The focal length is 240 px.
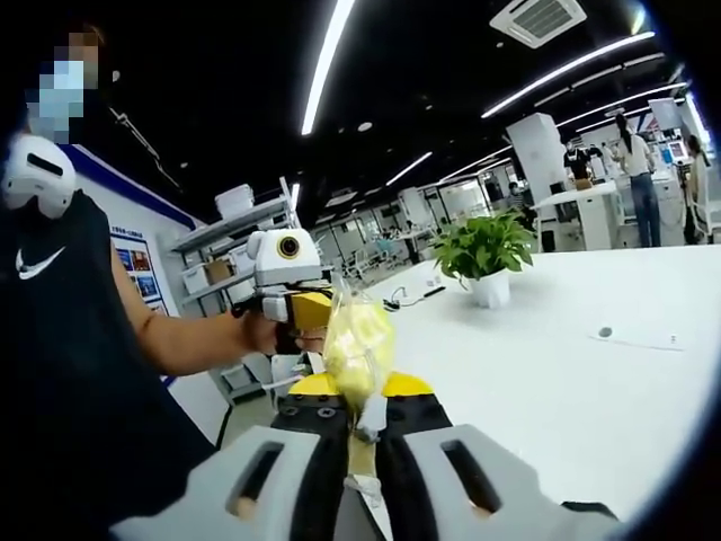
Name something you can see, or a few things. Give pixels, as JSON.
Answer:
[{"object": "white table", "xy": [586, 383]}]

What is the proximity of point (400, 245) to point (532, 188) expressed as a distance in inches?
138.53

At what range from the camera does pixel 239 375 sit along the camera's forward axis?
2.165 meters

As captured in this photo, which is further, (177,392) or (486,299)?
(177,392)

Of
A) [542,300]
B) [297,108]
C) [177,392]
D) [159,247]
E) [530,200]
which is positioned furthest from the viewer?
[530,200]

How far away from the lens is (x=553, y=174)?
3.319 m

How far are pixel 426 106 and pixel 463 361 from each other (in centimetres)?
370.2

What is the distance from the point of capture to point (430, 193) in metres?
5.604

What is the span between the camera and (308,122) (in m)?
2.288

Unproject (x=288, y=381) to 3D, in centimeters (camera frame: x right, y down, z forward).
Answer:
(-40.3, 63.1, 115.8)

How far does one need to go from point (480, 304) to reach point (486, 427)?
1.773 ft

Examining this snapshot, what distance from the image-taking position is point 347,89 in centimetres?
219.7

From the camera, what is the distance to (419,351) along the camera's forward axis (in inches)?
27.61

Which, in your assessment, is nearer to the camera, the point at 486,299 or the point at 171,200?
the point at 486,299

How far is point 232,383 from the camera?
7.051ft

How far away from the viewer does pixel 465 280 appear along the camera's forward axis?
1138 mm

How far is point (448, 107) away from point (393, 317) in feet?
12.152

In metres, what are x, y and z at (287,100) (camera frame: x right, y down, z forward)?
(-0.804, -1.798, 2.019)
